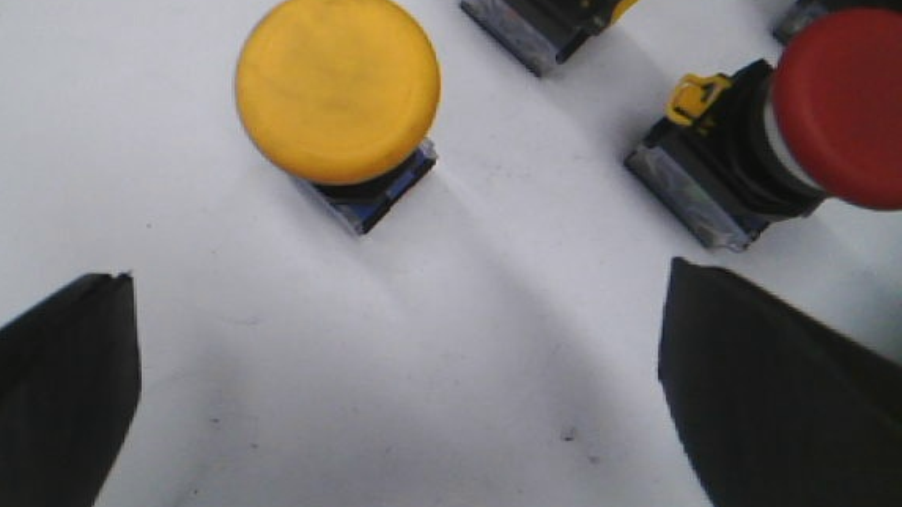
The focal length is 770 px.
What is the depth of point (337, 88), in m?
0.140
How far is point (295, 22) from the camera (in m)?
0.143
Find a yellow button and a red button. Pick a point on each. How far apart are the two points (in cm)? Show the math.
Yellow button: at (339, 84), depth ≈ 14.0 cm
Red button: at (838, 107), depth ≈ 14.0 cm
Offset in the image plane ≈ 9.0 cm
Depth offset = 14.0 - 14.0 = 0.0 cm
Straight-line distance = √(offset in the image plane² + depth offset²) = √(9.0² + 0.0²) = 9.0 cm
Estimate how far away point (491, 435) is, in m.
0.196
